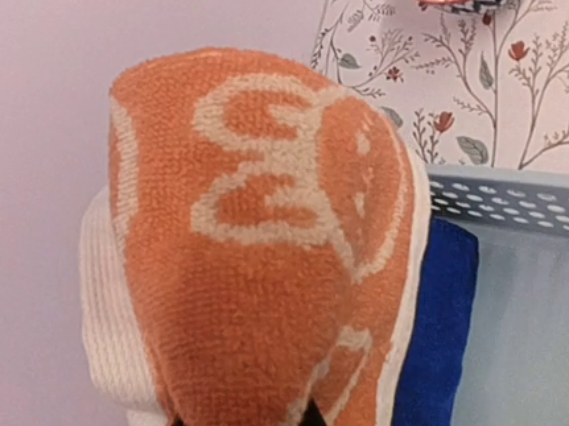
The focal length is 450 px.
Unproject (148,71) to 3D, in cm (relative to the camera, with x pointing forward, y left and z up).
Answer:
(8.9, 2.9, 3.0)

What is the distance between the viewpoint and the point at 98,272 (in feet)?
0.30

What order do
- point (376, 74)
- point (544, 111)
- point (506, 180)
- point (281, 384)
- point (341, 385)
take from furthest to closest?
point (376, 74), point (544, 111), point (506, 180), point (341, 385), point (281, 384)

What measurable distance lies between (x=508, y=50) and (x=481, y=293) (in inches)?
6.40

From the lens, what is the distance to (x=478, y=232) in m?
0.26

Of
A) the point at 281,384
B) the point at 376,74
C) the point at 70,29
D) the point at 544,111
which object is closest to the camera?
the point at 281,384

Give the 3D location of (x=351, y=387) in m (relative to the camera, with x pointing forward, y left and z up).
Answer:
(0.101, -0.016, -0.041)

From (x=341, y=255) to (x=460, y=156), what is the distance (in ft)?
0.76

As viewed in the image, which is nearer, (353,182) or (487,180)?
(353,182)

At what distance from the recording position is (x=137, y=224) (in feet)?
0.27

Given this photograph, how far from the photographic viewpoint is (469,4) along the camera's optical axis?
246 millimetres

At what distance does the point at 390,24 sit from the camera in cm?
36.8

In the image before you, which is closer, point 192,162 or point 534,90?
point 192,162

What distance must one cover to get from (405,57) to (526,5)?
111 millimetres

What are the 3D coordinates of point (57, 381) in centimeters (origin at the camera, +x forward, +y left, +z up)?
(32.0, 18.3, -14.2)

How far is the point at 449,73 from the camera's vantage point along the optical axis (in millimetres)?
307

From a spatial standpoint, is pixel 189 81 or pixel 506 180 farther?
pixel 506 180

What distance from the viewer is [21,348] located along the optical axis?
0.989 feet

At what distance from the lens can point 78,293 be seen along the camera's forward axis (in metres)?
0.33

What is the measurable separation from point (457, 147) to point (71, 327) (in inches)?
12.64

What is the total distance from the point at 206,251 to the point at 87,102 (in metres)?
0.29

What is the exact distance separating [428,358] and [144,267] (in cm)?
18.6

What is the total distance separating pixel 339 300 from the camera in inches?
3.46
